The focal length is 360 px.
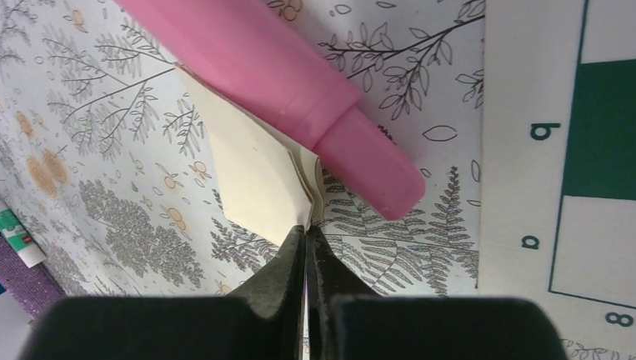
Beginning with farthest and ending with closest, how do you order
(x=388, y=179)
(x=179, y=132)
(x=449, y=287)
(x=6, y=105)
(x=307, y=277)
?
(x=6, y=105), (x=179, y=132), (x=449, y=287), (x=388, y=179), (x=307, y=277)

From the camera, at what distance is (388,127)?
0.413 feet

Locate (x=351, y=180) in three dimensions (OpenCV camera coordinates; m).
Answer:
(0.010, 0.000, 0.113)

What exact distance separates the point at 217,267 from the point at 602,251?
0.193 metres

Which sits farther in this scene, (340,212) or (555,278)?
(340,212)

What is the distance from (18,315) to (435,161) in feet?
2.963

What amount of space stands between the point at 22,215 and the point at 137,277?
20.2 centimetres

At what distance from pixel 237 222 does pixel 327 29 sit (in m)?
0.103

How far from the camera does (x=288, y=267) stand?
9.6cm

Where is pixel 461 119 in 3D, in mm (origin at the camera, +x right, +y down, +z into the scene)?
(44, -19, 113)

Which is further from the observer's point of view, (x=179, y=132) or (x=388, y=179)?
(x=179, y=132)

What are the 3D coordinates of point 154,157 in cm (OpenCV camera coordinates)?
(-9.4, -1.3, 20.6)

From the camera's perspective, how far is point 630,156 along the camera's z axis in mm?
95

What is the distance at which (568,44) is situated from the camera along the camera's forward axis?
0.091 meters

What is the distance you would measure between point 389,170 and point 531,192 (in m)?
0.044

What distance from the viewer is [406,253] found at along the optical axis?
0.146 meters

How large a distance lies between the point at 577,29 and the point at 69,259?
45.1 centimetres

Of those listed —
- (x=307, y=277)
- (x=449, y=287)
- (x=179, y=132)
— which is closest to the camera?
(x=307, y=277)

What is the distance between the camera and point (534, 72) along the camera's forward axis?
0.097m

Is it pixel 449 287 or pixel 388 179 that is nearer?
pixel 388 179

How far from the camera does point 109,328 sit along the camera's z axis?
31 mm

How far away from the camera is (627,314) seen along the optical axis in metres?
0.113

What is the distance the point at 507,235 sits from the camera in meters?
0.121
